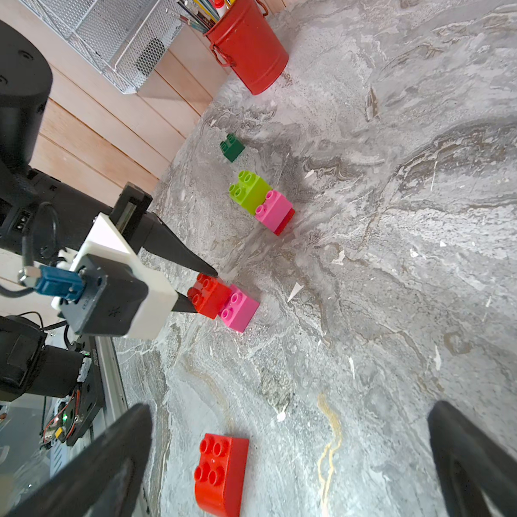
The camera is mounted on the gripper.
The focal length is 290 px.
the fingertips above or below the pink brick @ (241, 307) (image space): below
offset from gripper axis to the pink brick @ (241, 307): 51 mm to the left, 78 mm down
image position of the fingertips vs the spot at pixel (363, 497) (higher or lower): higher
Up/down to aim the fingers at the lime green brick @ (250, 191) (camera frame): up
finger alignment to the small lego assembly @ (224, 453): 52 mm to the left, 130 mm down
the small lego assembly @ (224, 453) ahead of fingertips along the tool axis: 67 mm
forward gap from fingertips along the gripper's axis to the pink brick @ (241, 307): 163 mm
